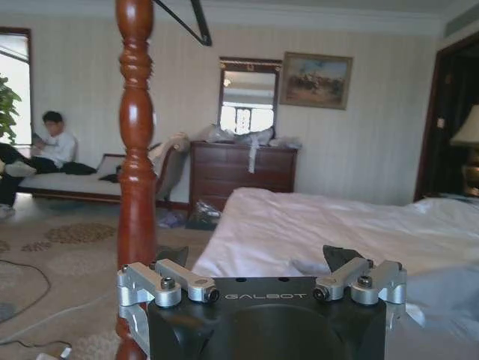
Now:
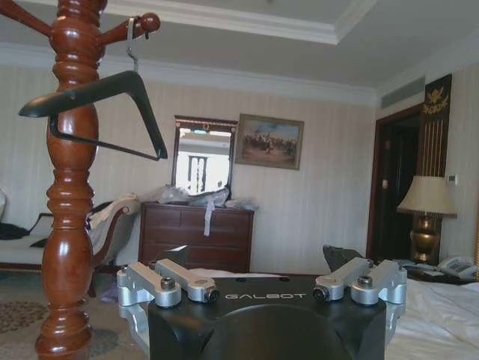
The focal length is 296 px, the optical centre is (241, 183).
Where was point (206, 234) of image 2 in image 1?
[251, 171]
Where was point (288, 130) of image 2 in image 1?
[335, 67]
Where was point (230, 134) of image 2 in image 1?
[274, 76]
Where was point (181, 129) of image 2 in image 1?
[226, 73]
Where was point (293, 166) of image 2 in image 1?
[340, 106]
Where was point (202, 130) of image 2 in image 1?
[246, 72]
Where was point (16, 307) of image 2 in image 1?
[93, 226]
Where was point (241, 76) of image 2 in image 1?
[286, 11]
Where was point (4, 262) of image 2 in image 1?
[79, 192]
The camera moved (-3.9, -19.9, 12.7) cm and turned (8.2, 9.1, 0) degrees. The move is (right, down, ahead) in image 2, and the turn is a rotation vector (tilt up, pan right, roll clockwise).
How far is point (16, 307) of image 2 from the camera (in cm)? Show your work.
Same point in image 1: (93, 226)
Lens distortion: small
Without the rotation = (93, 226) rotated by (-8.2, -9.1, 0) degrees = (22, 277)
Disparity in y = 277 - 307 = -30 px
Pixels from centre = 277 - 183 = 94 px
Depth = (focal length × move down - pixels from centre × move ahead) / disparity = (296 × (-19.9) - 94 × 12.7) / (-30) = (-5890.4 - 1193.8) / (-30) = -7084.2 / (-30) = 236.1 cm
